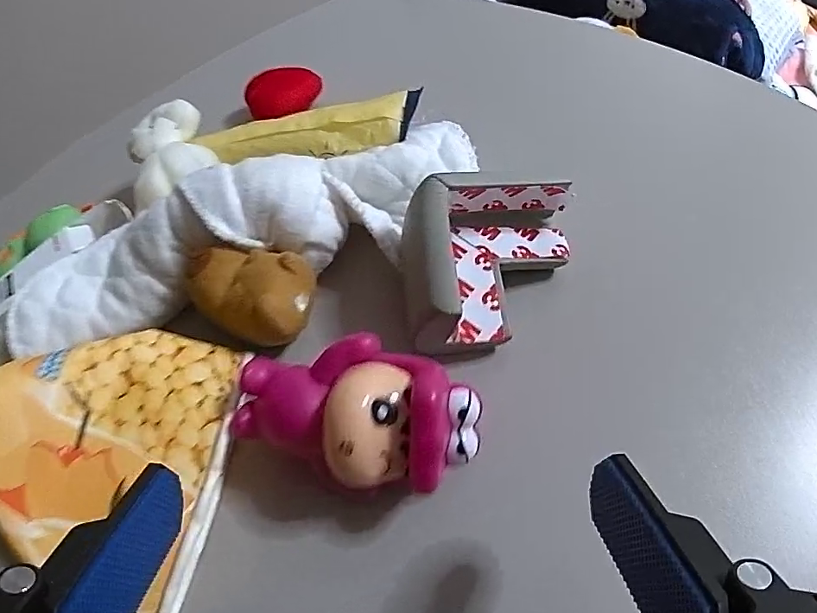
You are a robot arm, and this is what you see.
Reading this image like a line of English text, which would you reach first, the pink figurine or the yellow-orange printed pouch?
The yellow-orange printed pouch.
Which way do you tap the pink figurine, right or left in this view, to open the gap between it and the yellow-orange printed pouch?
Right.
